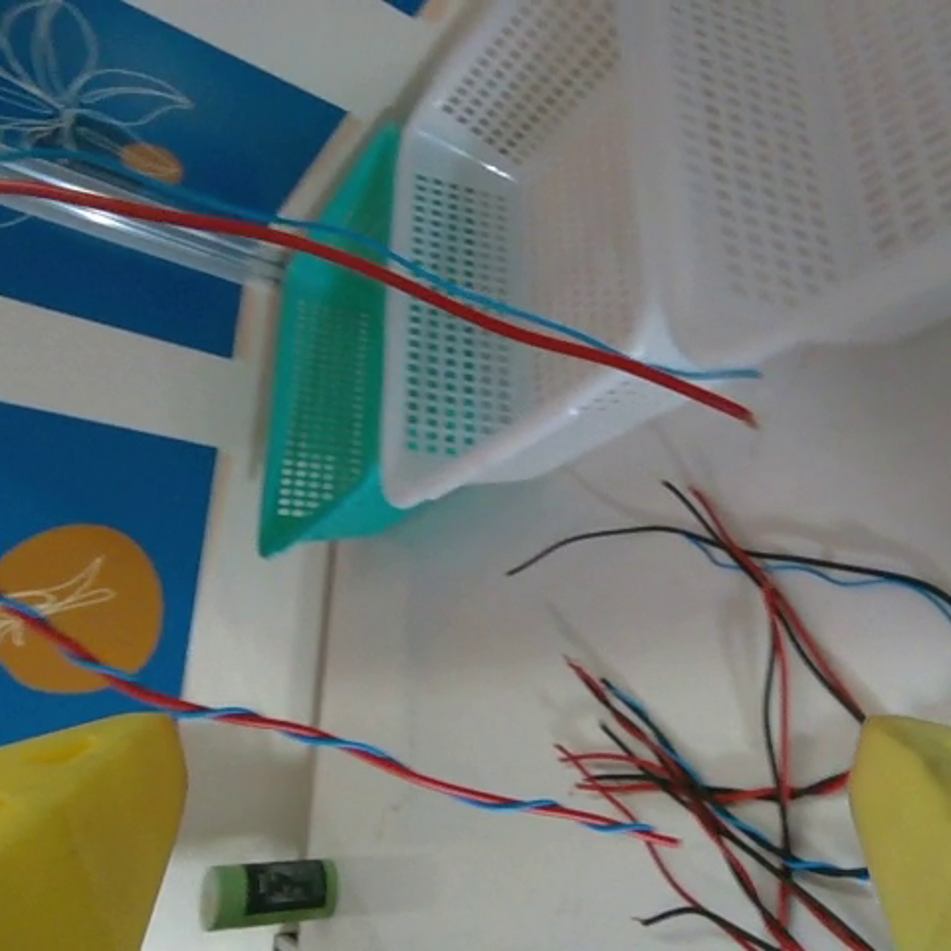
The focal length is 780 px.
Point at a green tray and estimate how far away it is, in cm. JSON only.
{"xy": [323, 302], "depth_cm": 85.8}
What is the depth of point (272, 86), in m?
0.692
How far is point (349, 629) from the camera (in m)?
0.788
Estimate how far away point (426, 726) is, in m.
0.624
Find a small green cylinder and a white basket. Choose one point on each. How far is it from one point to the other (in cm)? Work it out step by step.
Small green cylinder: at (266, 892), depth ≈ 65.8 cm
White basket: at (706, 183), depth ≈ 35.8 cm
Difference across the image ≈ 57.3 cm
Depth difference = 65.8 − 35.8 = 30.0 cm
Distance = √(difference across the image² + depth difference²) = √(57.3² + 30.0²) = 64.7 cm
